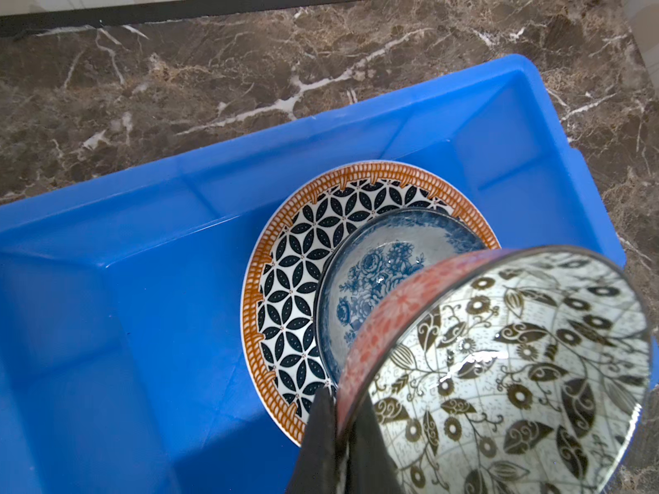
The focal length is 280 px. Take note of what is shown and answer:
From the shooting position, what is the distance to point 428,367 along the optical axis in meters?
0.133

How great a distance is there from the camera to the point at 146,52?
0.252 m

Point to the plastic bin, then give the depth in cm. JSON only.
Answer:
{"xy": [76, 299], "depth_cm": 18.2}

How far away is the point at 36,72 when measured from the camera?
0.771 feet

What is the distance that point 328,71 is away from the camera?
0.919ft

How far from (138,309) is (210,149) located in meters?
0.142

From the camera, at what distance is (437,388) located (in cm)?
13.4

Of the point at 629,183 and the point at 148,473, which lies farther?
the point at 629,183

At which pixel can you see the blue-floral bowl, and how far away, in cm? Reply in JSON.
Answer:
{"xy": [368, 290], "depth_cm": 19.6}

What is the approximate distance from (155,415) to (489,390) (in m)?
0.229

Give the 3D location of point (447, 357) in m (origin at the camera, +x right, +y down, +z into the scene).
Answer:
(0.059, 0.051, 0.134)

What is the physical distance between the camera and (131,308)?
219mm

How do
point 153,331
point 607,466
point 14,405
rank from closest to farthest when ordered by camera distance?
point 607,466 < point 14,405 < point 153,331

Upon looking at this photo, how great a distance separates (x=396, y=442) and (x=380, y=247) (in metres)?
0.106

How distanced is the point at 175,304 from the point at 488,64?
11.36 inches

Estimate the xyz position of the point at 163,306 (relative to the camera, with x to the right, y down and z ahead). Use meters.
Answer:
(-0.129, 0.043, 0.223)

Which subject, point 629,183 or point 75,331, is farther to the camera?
point 629,183

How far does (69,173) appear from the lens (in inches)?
9.02

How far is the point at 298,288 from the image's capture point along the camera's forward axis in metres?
0.214
